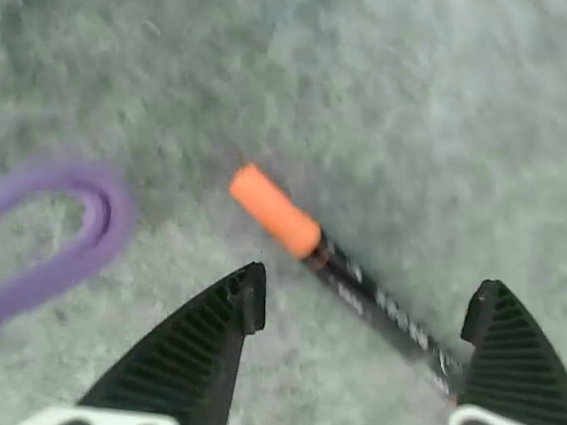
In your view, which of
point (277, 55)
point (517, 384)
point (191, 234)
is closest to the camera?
point (517, 384)

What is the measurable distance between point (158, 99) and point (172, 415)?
2.89 inches

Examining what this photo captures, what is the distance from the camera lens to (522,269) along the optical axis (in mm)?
127

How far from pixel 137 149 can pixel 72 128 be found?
0.017 meters

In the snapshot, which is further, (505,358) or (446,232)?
(446,232)

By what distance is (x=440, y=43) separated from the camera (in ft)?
0.338

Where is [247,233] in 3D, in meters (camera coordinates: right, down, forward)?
(-0.010, 0.006, 0.127)

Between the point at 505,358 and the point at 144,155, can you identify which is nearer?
the point at 505,358

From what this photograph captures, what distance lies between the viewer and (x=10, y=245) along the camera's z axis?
0.435ft

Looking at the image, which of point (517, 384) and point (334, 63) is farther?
point (334, 63)

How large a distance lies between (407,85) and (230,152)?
0.159 feet

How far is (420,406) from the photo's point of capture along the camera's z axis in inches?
6.02

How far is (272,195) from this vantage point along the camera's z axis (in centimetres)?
11.8

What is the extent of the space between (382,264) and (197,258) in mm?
55

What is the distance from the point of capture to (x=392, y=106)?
0.360 ft

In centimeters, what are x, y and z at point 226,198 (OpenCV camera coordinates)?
(-1.6, -0.4, 12.3)

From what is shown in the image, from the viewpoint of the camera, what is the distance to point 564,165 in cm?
11.4

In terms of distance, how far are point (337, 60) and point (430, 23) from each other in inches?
0.90

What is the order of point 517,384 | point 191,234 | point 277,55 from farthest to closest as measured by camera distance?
point 191,234 → point 277,55 → point 517,384

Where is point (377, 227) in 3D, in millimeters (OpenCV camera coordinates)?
(27, 4, 124)

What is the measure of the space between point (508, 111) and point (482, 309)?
5.0 cm

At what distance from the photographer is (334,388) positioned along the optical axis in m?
0.151

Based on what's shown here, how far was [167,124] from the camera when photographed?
115 millimetres
